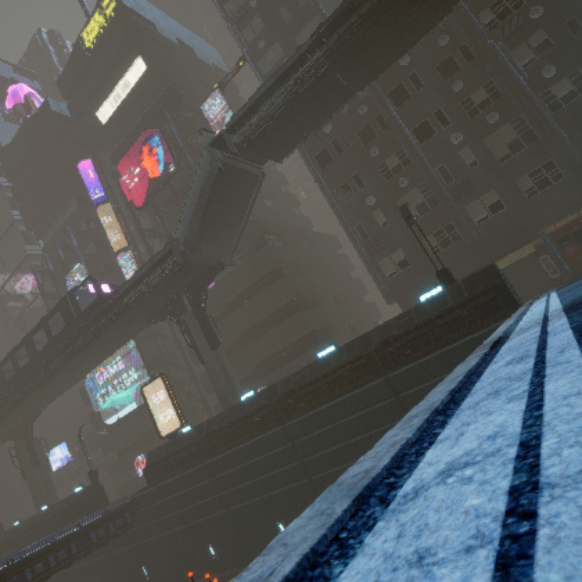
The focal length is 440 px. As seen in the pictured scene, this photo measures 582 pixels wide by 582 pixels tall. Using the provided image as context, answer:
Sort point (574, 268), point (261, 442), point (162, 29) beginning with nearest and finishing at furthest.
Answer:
point (261, 442) < point (574, 268) < point (162, 29)

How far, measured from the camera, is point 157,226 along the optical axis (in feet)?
138

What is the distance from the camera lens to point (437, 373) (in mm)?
18809

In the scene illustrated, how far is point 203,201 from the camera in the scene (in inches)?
1019

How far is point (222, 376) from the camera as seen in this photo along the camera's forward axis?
28.7 meters

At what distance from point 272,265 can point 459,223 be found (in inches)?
546

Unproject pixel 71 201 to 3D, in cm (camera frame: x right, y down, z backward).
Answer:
(-2537, -1021, -4910)

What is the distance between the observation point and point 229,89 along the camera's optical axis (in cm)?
5485

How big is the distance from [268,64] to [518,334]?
1316 inches

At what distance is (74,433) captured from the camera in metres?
55.0

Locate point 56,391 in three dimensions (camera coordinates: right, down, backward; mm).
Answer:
(-21612, 9230, -38282)

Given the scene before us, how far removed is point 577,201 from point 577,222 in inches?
44.6

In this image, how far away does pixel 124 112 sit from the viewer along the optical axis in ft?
142

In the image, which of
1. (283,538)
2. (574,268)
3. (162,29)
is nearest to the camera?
(283,538)

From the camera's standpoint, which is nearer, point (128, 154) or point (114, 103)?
point (128, 154)

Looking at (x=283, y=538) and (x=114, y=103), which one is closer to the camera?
(x=283, y=538)

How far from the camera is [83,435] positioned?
54.0 metres

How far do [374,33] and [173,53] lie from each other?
31054 millimetres

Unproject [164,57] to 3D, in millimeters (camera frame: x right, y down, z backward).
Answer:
(-12506, -22564, -43023)

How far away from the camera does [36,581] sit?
2175 cm

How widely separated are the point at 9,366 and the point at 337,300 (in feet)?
171

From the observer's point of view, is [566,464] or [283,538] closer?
[566,464]

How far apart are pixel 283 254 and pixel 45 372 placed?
21.5 meters
